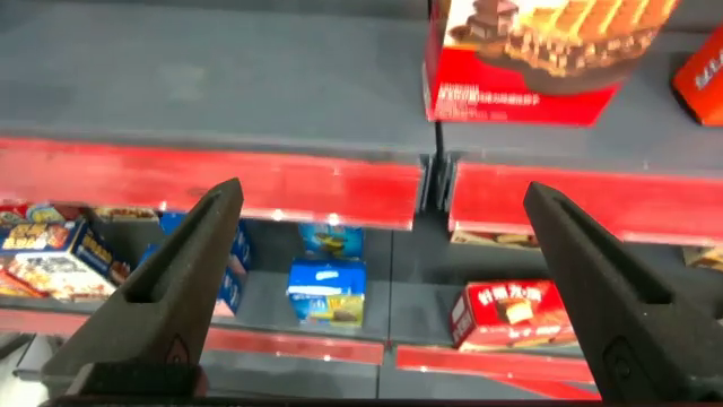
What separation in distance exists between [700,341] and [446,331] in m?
0.51

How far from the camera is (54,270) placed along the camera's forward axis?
489 mm

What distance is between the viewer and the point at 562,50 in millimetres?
179

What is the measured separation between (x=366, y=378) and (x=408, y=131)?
1.624 feet

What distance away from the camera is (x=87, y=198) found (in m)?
0.24

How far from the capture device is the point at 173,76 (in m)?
0.25

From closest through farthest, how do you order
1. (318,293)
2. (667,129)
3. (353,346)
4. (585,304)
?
(585,304) → (667,129) → (318,293) → (353,346)

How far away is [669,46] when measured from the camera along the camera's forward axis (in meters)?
0.26

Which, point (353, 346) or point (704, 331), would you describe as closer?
point (704, 331)

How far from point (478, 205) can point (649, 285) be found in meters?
0.14

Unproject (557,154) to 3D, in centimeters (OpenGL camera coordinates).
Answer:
(11.0, 2.7, -20.5)

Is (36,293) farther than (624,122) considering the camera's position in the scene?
Yes

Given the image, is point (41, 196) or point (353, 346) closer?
point (41, 196)

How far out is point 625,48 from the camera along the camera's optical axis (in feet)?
0.58

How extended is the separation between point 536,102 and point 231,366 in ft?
1.96

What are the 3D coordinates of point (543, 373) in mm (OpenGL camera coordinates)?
(262, -244, -524)

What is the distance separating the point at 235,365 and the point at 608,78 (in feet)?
2.04

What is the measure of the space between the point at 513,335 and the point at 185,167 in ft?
1.43

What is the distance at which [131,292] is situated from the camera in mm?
78

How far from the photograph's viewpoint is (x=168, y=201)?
9.26 inches

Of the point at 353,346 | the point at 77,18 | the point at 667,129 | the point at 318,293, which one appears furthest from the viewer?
the point at 353,346

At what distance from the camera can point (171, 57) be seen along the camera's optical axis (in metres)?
0.26

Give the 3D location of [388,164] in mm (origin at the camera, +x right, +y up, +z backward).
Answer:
(16, 22, -213)
